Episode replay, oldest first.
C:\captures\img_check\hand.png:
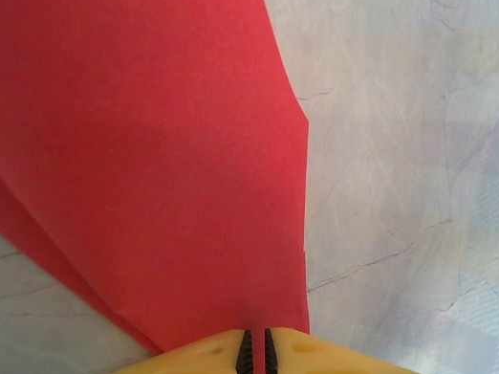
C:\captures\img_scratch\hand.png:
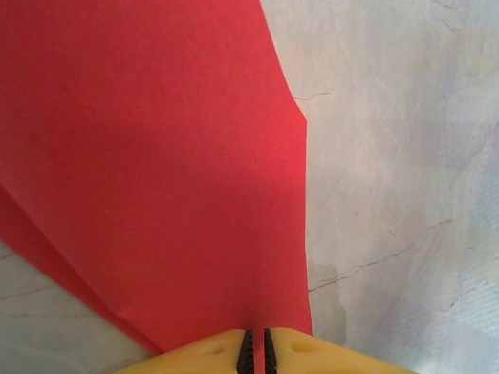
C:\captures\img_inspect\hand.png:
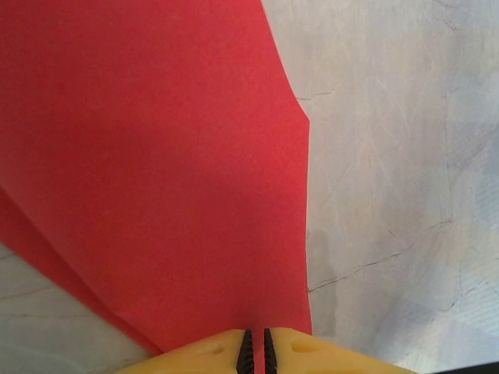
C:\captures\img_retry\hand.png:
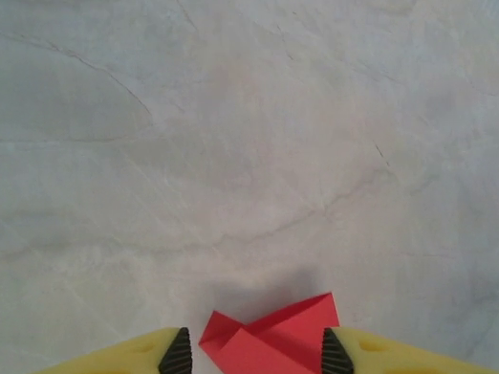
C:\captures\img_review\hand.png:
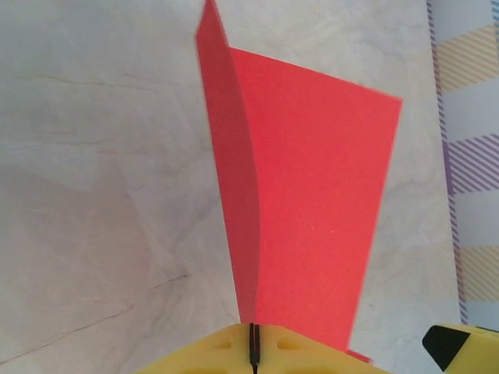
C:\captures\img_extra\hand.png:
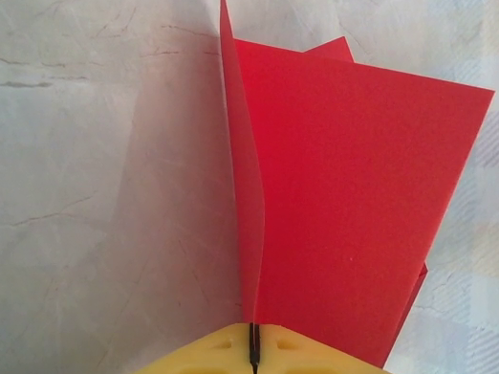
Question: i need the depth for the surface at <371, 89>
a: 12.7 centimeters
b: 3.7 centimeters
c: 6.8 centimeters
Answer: a

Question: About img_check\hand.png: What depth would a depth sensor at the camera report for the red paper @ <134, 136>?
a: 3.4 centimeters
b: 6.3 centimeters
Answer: b

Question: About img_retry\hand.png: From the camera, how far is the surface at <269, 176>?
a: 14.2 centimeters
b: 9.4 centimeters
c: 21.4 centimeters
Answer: c

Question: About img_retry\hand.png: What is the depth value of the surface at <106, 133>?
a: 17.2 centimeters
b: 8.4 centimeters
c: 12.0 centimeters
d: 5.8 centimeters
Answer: a

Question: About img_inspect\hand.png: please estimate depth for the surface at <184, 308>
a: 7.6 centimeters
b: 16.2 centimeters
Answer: a

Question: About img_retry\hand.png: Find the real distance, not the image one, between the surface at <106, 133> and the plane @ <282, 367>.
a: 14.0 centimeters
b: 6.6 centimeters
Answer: a

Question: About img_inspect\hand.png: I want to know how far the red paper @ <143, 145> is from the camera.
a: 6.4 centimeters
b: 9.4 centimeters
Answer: a

